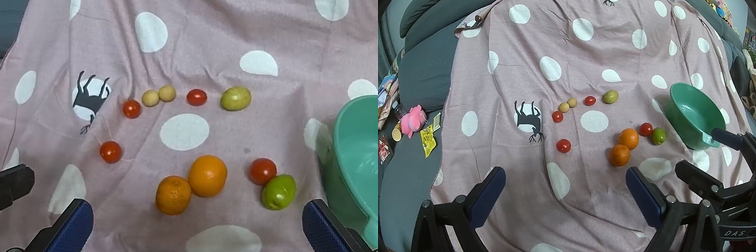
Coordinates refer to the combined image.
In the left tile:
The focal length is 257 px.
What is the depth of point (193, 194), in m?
0.283
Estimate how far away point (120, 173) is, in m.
0.309
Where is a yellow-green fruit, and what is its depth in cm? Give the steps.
Pixel: (235, 98)
Edges: (220, 98), (251, 98)
Apparent size = 251 - 220 = 31 px
Real size ≈ 4.6 cm
Depth = focal length × real size / apparent size = 257 × 4.6 / 31 = 38.1 cm
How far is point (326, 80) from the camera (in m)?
0.418
